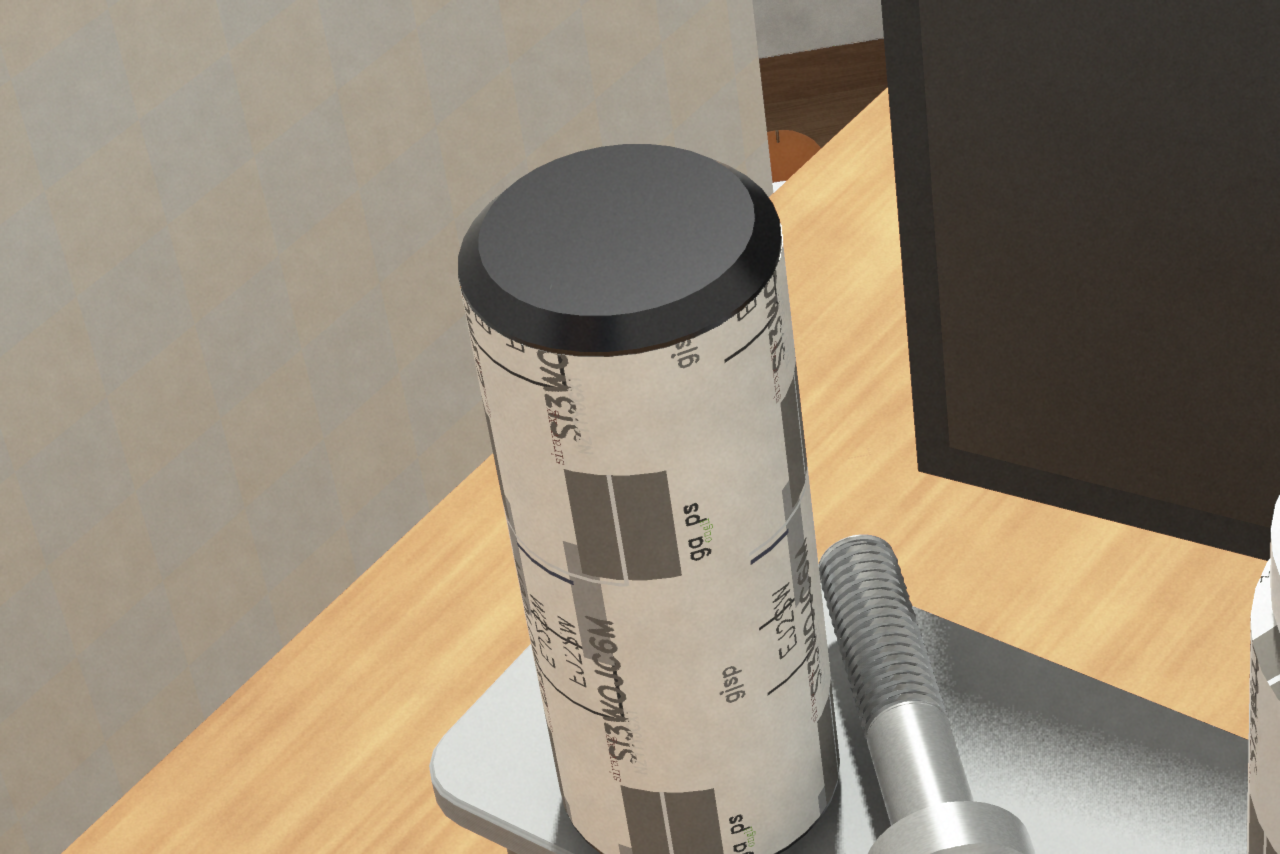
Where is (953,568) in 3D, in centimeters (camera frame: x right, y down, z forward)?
(8.6, 3.9, 86.0)

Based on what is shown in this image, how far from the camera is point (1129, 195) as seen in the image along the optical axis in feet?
2.14

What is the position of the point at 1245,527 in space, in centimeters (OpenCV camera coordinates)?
(13.6, 2.3, 69.9)

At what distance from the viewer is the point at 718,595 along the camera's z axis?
20.64 inches

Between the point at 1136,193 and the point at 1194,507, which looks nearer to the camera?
the point at 1136,193

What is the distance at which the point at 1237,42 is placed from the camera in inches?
24.19

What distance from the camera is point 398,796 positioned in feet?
2.69

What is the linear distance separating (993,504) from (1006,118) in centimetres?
24.0

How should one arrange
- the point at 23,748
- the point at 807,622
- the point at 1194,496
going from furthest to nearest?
the point at 23,748 → the point at 1194,496 → the point at 807,622

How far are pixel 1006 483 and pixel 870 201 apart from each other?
27.5cm

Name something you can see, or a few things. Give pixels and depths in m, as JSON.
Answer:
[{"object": "bolt", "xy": [905, 711], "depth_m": 0.568}]

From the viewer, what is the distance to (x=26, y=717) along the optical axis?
119.0 cm

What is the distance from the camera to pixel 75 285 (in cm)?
113.2

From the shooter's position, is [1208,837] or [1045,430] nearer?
[1208,837]

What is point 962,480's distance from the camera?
28.88 inches

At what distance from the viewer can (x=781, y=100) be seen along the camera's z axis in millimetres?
2470

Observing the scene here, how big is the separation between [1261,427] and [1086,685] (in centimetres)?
10.5

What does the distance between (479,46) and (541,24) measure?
40 mm
